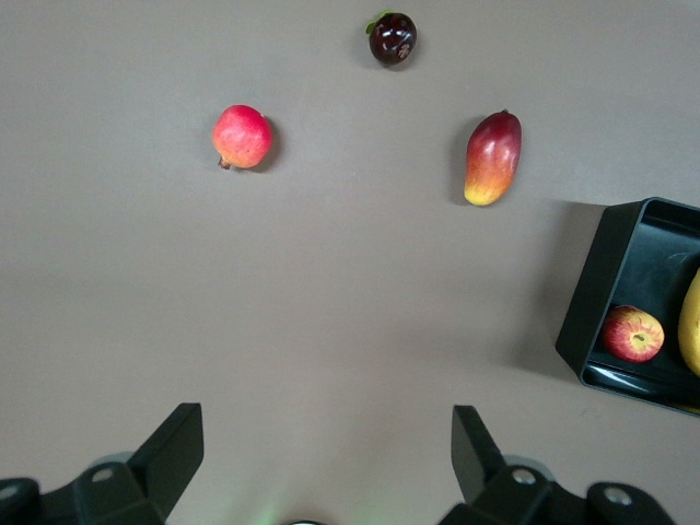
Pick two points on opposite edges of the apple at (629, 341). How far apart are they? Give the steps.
True span ~ 6.7 cm
Endpoints: (623, 359), (642, 311)
Span in pixels = sqrt((642 - 623)**2 + (359 - 311)**2) = 52 px
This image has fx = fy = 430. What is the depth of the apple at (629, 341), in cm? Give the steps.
Distance = focal length * true span / span in pixels = 430 * 6.7 / 52 = 55.4 cm
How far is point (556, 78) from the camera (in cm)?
56.6
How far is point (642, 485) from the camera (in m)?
0.646
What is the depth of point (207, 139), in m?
0.609
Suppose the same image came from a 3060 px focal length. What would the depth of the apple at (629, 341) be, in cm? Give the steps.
Distance = focal length * true span / span in pixels = 3060 * 6.7 / 52 = 394.3 cm
